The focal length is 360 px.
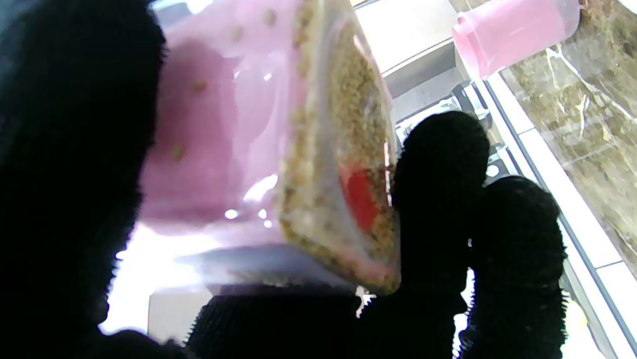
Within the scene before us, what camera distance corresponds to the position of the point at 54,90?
0.170ft

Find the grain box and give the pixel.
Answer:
(336, 153)

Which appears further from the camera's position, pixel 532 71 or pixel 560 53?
pixel 532 71

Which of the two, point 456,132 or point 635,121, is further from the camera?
point 635,121

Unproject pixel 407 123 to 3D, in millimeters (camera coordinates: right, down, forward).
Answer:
(182, -114, 784)

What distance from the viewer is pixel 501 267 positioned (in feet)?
0.321

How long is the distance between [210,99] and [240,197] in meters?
0.022

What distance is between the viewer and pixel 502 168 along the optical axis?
675 millimetres

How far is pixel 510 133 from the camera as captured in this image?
0.695m

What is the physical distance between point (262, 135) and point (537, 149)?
27.08 inches

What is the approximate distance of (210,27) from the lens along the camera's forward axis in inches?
3.07

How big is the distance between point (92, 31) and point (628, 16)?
0.327m

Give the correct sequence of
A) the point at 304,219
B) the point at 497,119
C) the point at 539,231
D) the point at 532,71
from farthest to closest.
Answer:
the point at 497,119, the point at 532,71, the point at 539,231, the point at 304,219

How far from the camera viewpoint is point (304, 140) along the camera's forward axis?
0.217 ft

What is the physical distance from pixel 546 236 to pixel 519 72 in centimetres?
51.3

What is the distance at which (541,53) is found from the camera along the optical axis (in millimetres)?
421

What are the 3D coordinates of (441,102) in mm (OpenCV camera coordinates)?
(249, -157, 783)

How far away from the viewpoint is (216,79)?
0.075 m

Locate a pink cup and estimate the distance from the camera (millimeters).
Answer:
[512, 22], 333 millimeters
